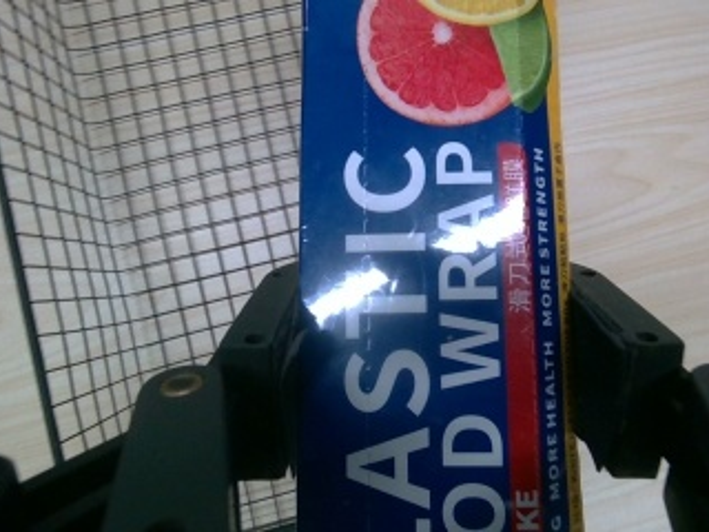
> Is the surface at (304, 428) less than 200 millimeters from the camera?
yes
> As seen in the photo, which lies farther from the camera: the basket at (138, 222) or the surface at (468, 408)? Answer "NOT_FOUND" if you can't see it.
basket at (138, 222)
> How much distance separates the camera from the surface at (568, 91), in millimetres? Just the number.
256
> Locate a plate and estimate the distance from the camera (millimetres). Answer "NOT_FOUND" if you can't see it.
NOT_FOUND
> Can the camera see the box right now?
yes
